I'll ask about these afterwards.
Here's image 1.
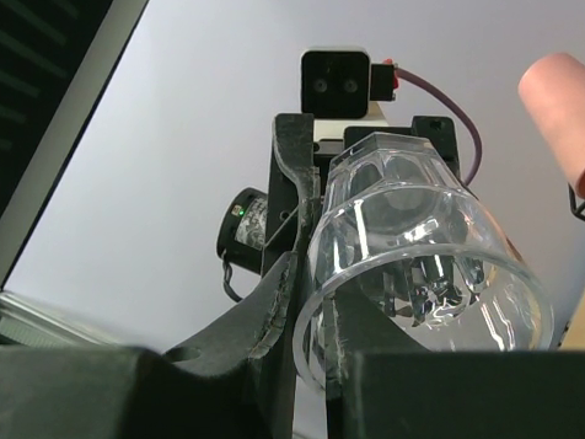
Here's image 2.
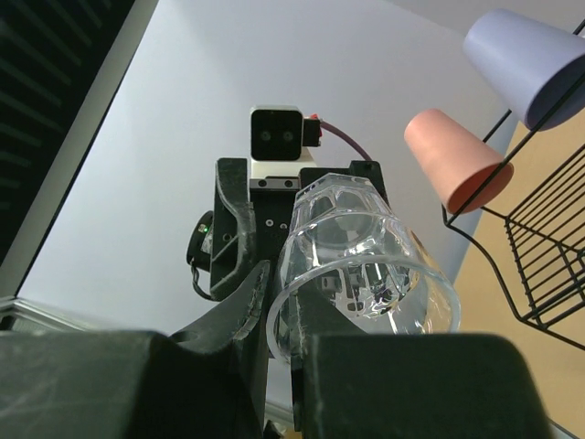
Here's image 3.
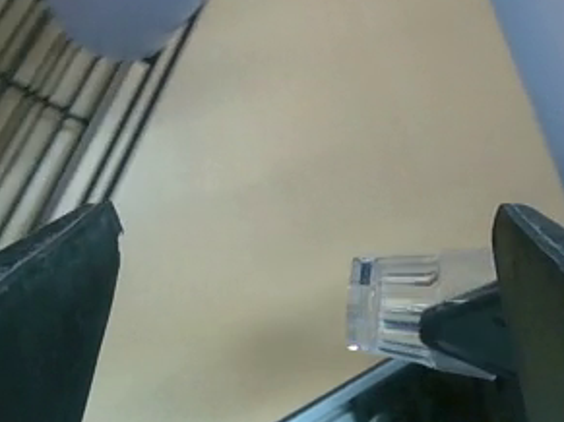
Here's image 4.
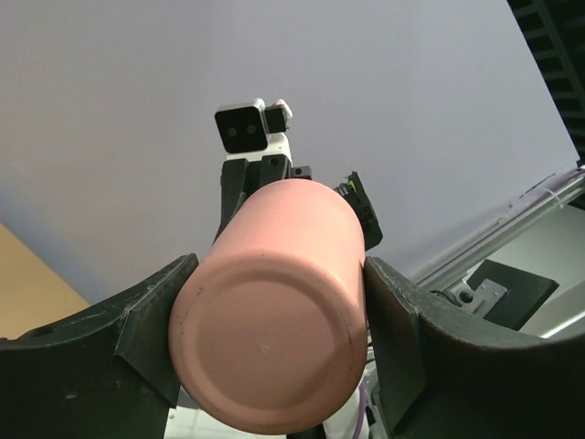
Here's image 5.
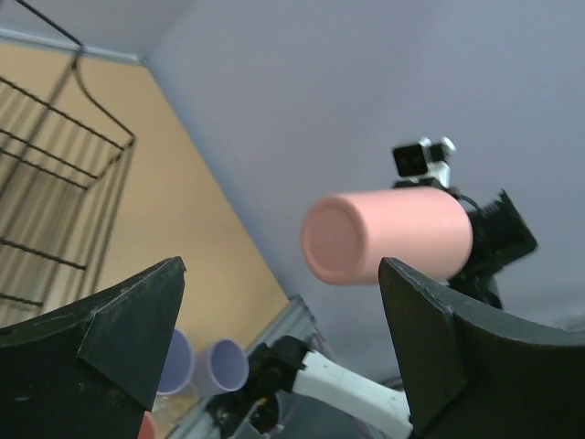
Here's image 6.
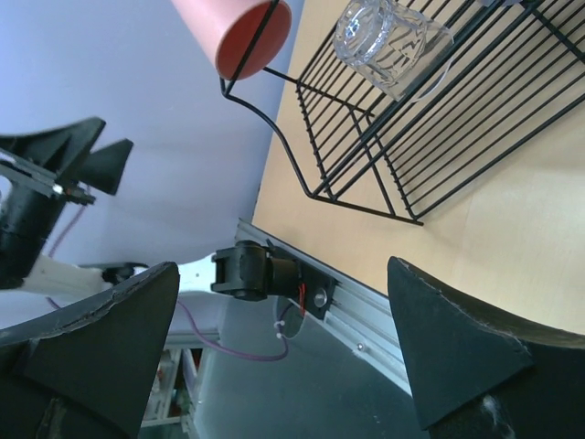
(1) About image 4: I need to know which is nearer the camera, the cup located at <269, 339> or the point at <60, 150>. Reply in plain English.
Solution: The cup located at <269, 339> is in front.
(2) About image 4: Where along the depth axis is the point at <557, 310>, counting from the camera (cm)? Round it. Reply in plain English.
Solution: Roughly 195 cm.
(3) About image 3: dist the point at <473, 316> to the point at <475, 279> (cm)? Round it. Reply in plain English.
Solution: Straight line: 2 cm.
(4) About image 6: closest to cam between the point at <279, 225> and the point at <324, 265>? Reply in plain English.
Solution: That's the point at <324, 265>.
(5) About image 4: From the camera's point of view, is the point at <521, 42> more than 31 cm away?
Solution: yes
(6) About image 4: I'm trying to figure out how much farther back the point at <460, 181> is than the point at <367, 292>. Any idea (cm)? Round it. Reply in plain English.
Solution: Around 54 cm deeper.
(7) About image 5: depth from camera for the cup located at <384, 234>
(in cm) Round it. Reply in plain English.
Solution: 25 cm.
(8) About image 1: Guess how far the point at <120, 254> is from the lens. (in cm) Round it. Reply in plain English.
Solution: Looks like 88 cm.
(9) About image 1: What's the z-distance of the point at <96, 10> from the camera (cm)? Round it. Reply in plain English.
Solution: Approximately 286 cm.
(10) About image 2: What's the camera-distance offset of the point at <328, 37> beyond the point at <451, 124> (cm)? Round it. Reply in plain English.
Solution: It's 42 cm deeper.
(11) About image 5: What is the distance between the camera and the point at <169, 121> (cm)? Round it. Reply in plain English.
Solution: I'd say 89 cm.
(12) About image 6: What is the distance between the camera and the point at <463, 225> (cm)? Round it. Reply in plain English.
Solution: Roughly 39 cm.
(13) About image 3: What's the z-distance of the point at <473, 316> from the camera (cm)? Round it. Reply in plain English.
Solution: Its depth is about 34 cm.
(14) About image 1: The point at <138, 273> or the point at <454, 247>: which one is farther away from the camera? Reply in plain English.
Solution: The more distant is the point at <138, 273>.
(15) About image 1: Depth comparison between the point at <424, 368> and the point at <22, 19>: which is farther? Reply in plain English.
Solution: I'd go with the point at <22, 19>.
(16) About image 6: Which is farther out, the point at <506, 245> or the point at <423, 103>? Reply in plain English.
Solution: That would be the point at <423, 103>.
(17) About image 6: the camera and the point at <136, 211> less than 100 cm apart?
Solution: yes
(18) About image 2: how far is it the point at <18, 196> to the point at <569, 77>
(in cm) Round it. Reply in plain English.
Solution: 316 cm or so.
